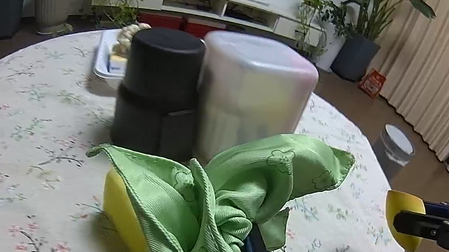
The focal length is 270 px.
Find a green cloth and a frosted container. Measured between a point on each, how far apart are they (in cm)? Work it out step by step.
Green cloth: pixel (196, 215), depth ≈ 10.3 cm
Frosted container: pixel (256, 87), depth ≈ 21.9 cm
Difference across the image ≈ 9.7 cm
Depth difference = 21.9 - 10.3 = 11.6 cm
Total distance = √(difference across the image² + depth difference²) = √(9.7² + 11.6²) = 15.1 cm
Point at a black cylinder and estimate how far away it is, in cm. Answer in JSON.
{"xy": [158, 89], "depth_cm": 21.5}
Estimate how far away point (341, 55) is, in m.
2.343
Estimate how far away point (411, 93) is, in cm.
221.4
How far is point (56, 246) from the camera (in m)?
0.168
